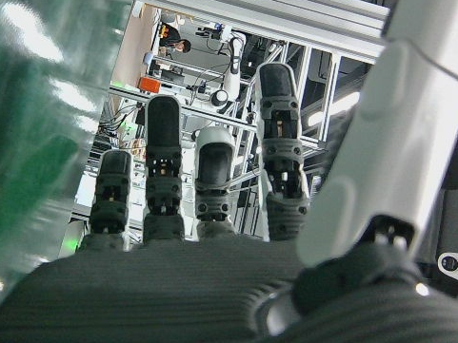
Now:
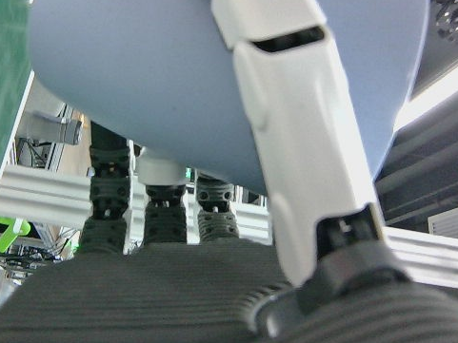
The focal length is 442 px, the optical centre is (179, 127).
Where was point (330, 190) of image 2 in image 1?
moved
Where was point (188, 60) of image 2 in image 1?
out of view
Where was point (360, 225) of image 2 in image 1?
on the gripper
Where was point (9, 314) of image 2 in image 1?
on the gripper
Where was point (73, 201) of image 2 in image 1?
out of view
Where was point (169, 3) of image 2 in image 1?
out of view
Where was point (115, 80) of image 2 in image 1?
out of view
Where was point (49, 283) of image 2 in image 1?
on the gripper
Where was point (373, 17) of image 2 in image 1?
out of view
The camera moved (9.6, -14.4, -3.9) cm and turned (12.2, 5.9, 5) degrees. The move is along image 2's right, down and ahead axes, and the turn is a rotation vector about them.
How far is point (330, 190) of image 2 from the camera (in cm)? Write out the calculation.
Match in image 1: it moved, so can't triangulate
Estimated depth ≈ 7.0 cm
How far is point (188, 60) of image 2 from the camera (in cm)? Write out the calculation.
Match in image 1: out of view, so can't triangulate
Estimated depth ≈ 10.2 cm
